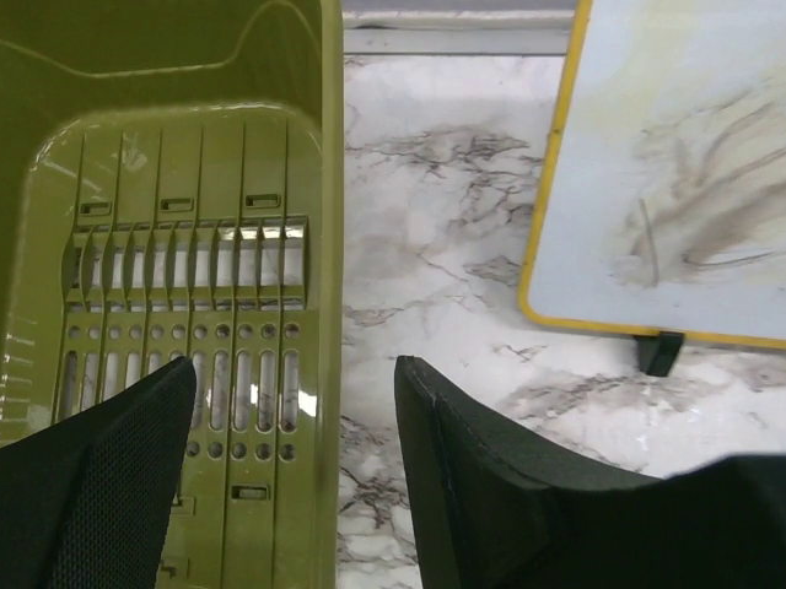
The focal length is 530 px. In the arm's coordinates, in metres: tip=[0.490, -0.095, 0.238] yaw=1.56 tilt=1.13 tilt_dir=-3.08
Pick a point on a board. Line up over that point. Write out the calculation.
Board: at (682, 239)
Spot straight below the gripper: (354, 406)
Gap right in the picture ~ 0.183 m
Gap up in the picture ~ 0.081 m
Picture right, in the arm's axes = (cos(yaw), sin(yaw)) = (cos(1.56), sin(1.56)) = (0.011, 1.000)
Picture up, in the arm's axes = (-sin(yaw), cos(yaw)) = (-1.000, 0.011)
Move = gap right * picture right + gap up * picture up = 0.183 * (0.011, 1.000) + 0.081 * (-1.000, 0.011) = (-0.079, 0.184) m
New position = tip + move = (0.490, -0.095) + (-0.079, 0.184) = (0.411, 0.089) m
Length of the move = sqrt((-0.079)**2 + 0.184**2) = 0.200 m
Lined up before moving (within 0.02 m)? 0.200 >= 0.02, so no
